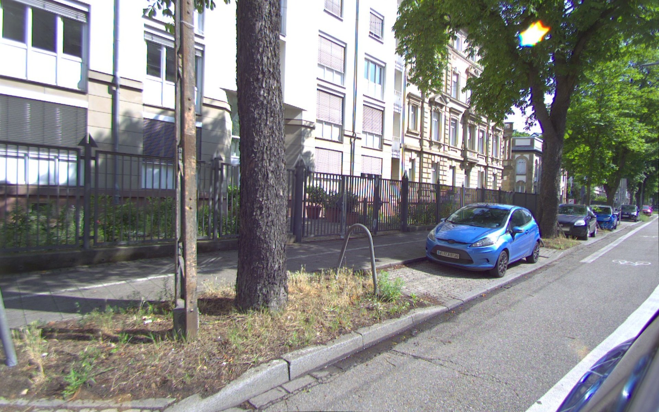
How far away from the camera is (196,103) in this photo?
3.11 metres

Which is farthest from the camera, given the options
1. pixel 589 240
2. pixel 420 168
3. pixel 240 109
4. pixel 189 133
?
pixel 420 168

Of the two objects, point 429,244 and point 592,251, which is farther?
point 592,251

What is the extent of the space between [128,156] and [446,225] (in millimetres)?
10538

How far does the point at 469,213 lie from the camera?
372 inches

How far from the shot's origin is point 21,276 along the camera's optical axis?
5212 mm

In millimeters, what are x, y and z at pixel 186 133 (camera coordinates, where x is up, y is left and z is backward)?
(592, 1244, -3059)

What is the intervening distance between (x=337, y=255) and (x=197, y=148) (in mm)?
5102

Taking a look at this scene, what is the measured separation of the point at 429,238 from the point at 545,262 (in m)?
3.62

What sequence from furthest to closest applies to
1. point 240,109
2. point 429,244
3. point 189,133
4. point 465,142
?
point 465,142 > point 429,244 > point 240,109 > point 189,133

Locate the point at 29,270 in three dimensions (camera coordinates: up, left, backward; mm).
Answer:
(-1060, 4778, -5506)

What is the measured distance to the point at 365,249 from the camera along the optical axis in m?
8.63

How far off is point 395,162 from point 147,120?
52.0 feet

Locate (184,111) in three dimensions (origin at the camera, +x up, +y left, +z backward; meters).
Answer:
(0.79, 1.26, -3.05)

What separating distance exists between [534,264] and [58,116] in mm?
14166

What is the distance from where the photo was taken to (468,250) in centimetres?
693

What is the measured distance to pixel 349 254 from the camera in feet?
26.1

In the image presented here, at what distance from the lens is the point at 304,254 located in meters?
7.68

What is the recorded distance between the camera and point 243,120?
374 cm

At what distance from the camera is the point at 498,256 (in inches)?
271

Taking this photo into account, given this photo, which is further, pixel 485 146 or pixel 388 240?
pixel 485 146

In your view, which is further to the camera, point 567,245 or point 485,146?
point 485,146

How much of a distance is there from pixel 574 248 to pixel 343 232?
7.50 m
